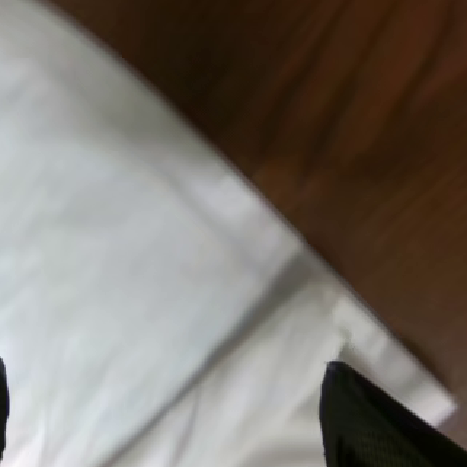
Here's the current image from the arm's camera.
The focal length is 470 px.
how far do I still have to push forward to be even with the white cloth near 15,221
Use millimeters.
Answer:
157 mm
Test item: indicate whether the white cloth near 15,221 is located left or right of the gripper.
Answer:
left
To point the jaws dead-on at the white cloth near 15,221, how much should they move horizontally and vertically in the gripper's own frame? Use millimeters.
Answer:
left by 81 mm, then down by 32 mm
